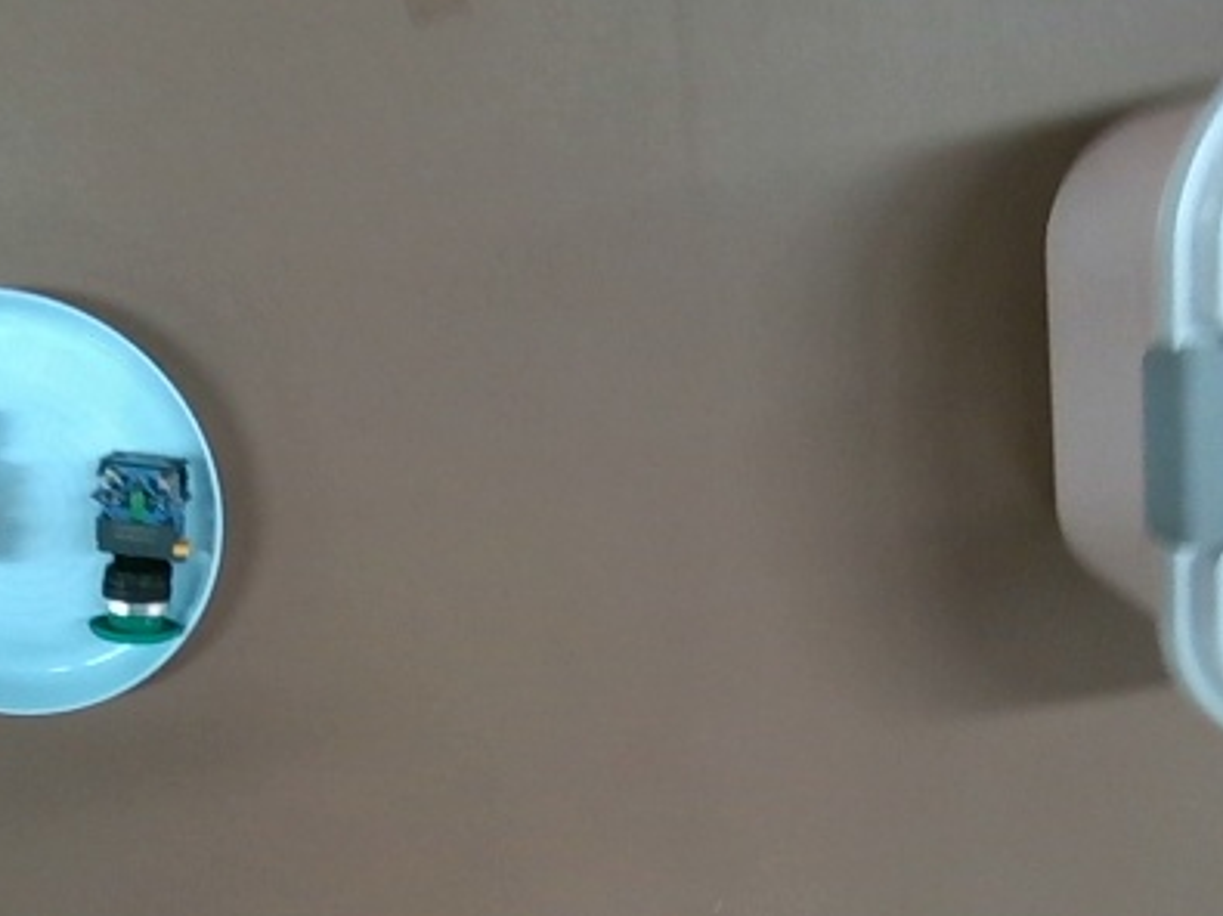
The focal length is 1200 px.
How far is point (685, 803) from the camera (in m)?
0.573
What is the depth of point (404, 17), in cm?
46.3
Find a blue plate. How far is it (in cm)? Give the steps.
Location: (51, 385)
Endpoints: (3, 289), (3, 710)
Size in pixels = 710 - 289 = 421 px
Physical size: about 18.4 cm
Depth = focal length * physical size / size in pixels = 1200 * 18.4 / 421 = 52.4 cm
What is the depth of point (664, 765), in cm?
56.7
